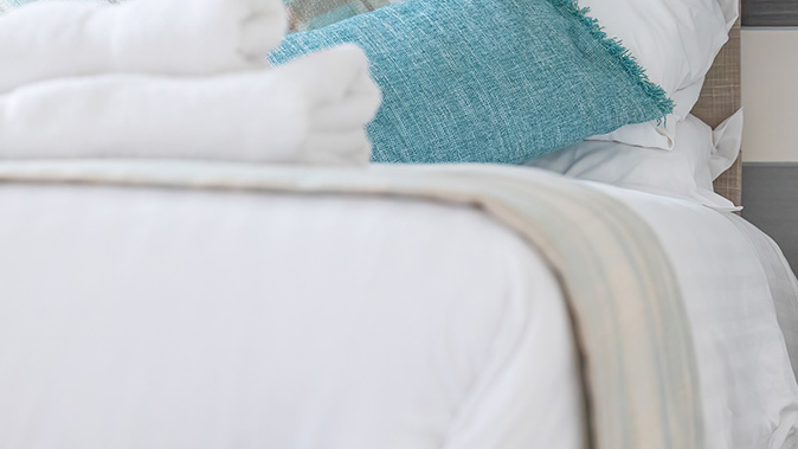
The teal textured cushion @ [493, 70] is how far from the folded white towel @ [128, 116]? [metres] 0.60
